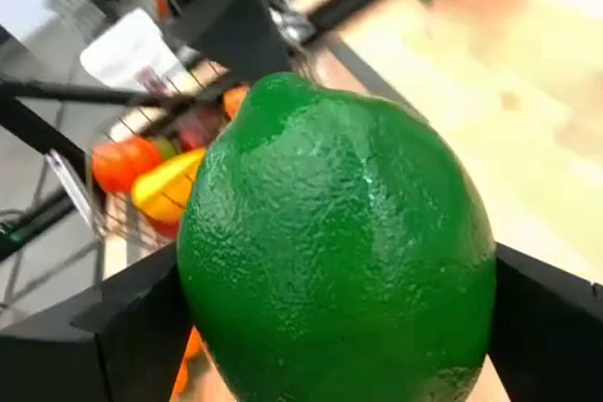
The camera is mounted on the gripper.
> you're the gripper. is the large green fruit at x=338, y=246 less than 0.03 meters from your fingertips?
nope
